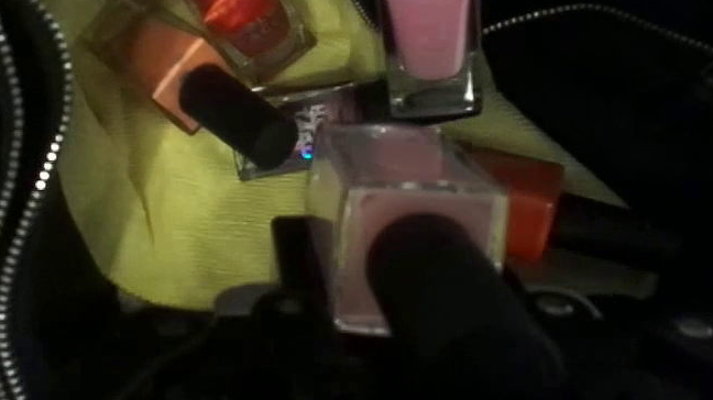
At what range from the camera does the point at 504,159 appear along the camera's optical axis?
10.56 inches

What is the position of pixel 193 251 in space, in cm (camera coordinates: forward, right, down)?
(26.4, -5.4, 1.7)

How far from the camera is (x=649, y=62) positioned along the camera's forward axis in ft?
0.87

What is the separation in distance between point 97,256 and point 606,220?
16.0 centimetres

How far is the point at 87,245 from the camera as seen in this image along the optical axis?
9.45 inches

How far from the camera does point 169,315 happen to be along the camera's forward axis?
11.9 centimetres

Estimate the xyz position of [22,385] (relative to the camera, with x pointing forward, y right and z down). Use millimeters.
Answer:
(160, -68, 38)

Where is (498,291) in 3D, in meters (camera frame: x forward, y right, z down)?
(0.123, 0.020, 0.013)

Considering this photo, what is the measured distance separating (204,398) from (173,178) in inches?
6.20

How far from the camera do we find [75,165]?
236 millimetres

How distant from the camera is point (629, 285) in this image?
0.928 ft

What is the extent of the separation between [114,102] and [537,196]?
0.14 metres

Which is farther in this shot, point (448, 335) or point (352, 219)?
point (352, 219)

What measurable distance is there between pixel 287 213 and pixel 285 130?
52 millimetres

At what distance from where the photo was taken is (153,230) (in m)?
0.27

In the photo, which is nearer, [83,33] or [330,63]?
[83,33]

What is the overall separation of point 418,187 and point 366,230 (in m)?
0.01

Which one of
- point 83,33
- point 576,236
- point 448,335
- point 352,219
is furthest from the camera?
point 576,236

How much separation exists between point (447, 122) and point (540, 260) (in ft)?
0.19

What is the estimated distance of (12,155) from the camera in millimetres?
144

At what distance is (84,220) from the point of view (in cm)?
24.0

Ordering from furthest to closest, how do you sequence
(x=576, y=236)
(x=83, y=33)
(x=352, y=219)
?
1. (x=576, y=236)
2. (x=83, y=33)
3. (x=352, y=219)

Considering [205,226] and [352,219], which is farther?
[205,226]
